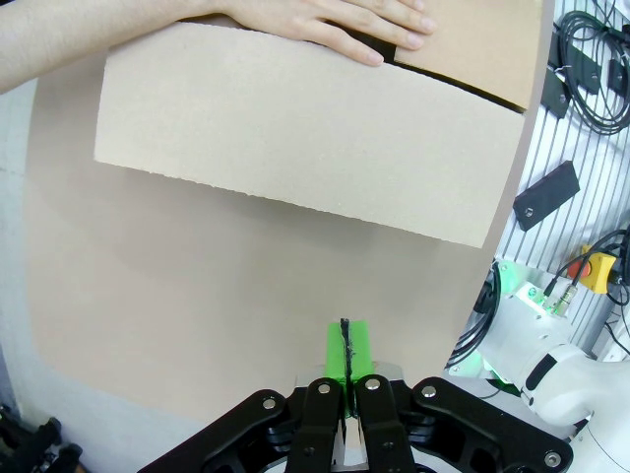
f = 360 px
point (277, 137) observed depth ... 10 in
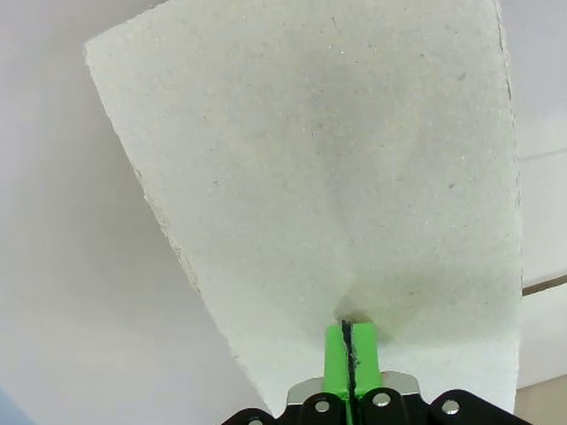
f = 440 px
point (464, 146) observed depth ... 4 in
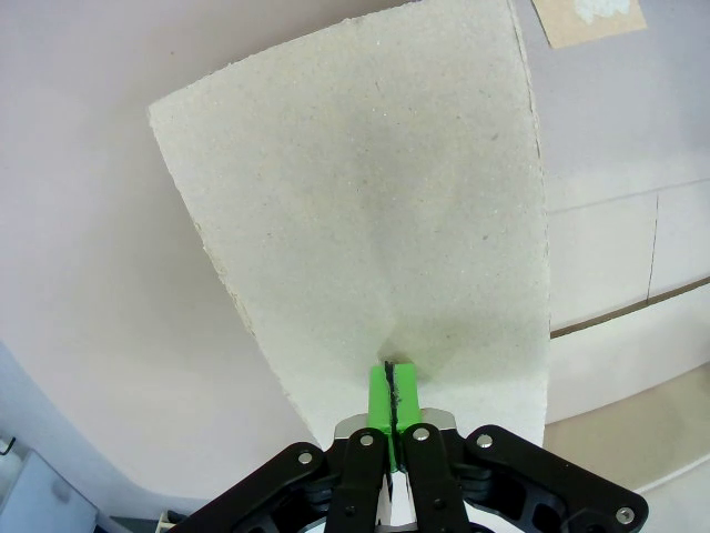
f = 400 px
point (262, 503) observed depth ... 3 in
